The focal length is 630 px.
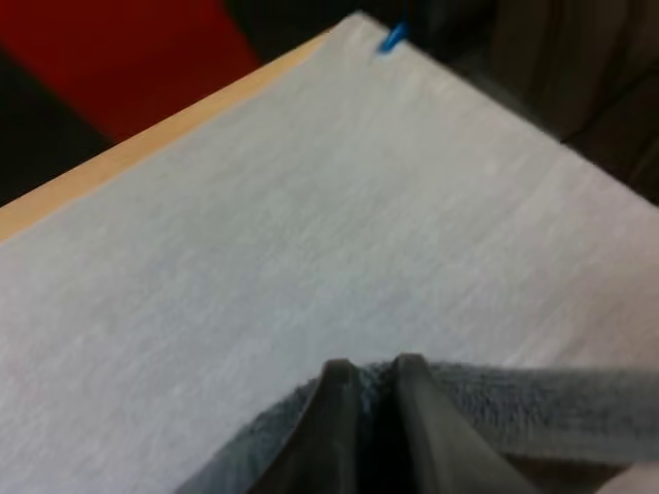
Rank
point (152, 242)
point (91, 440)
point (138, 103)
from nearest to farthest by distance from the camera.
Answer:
point (91, 440), point (152, 242), point (138, 103)

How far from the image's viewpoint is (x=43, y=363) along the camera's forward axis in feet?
1.80

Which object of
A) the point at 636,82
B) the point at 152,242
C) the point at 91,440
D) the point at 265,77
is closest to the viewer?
the point at 91,440

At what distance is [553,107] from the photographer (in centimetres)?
168.5

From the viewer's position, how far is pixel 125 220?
2.131ft

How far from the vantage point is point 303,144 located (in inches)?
28.73

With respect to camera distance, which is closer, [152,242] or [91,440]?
[91,440]

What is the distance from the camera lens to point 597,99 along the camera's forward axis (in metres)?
1.55

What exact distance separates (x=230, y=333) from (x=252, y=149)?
0.799ft

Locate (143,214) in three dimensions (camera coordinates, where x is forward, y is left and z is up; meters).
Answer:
(0.656, 0.207, 0.045)

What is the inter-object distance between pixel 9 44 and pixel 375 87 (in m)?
0.55

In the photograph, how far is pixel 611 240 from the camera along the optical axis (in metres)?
0.66

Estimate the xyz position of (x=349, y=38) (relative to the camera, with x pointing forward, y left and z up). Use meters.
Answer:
(0.858, -0.010, 0.299)

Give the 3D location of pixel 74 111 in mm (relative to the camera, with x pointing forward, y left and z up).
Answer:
(1065, 451, 247)

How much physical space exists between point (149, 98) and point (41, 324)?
2.202 feet

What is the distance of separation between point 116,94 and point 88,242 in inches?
21.69

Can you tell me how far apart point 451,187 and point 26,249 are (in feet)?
1.46

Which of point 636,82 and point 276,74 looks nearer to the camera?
point 276,74

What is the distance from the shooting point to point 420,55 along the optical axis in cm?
84.3

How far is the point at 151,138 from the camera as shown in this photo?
0.73m

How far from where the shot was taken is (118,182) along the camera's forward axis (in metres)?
0.68

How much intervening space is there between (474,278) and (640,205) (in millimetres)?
223

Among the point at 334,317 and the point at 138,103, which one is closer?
the point at 334,317
